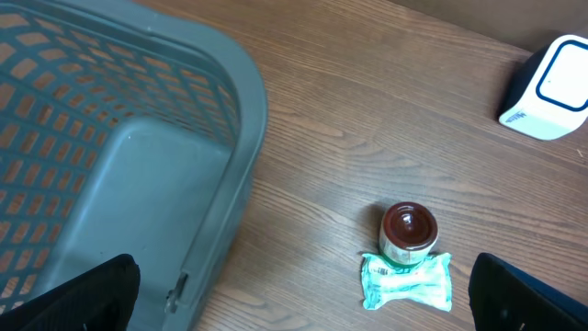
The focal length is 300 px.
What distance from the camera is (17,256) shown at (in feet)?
1.199

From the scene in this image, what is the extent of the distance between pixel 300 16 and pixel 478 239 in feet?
1.516

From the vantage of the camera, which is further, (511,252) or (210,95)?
(511,252)

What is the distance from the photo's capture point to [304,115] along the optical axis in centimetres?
48.5

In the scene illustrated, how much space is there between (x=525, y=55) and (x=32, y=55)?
0.684m

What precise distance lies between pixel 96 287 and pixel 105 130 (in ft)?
1.411

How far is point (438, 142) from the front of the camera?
18.63 inches

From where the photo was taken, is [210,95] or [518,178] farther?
[518,178]

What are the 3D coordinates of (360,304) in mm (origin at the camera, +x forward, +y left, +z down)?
(433, -96, 201)

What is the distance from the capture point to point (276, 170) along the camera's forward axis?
47.0 cm

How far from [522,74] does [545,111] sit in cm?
8.2

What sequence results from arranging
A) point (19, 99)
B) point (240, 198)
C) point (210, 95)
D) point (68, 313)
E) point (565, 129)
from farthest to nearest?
1. point (565, 129)
2. point (19, 99)
3. point (210, 95)
4. point (240, 198)
5. point (68, 313)

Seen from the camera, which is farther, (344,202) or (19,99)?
(344,202)

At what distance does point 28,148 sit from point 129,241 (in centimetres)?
17.4

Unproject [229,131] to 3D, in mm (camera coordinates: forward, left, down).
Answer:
(367, 80, -42)

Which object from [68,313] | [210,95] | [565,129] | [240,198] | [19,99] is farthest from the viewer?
[565,129]

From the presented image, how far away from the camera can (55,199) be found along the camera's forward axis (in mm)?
391

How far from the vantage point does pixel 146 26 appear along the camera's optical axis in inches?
7.92

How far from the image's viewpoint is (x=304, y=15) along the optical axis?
518 millimetres

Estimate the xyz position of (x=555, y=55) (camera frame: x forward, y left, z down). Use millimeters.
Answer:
(409, -360, -153)

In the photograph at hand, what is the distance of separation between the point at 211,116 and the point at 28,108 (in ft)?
0.632

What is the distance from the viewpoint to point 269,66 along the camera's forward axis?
0.501 meters

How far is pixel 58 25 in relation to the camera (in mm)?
244
